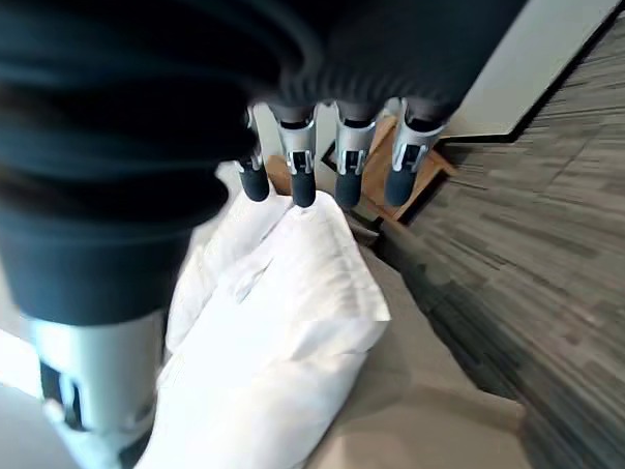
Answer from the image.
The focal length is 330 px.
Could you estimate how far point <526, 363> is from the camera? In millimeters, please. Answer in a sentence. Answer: The estimated depth of point <526, 363> from the camera is 770 millimeters.
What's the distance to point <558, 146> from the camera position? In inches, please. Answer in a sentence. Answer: In camera coordinates, point <558, 146> has a depth of 43.1 inches.
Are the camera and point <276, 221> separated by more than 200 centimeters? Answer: no
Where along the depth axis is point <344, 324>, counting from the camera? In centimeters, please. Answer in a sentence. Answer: Seen from the camera, point <344, 324> lies at a depth of 40.1 centimeters.
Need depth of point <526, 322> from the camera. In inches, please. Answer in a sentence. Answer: Measured from the camera, point <526, 322> is 32.6 inches away.
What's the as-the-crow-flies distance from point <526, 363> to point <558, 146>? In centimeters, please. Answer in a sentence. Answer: The Euclidean distance from point <526, 363> to point <558, 146> measures 72.6 centimeters.
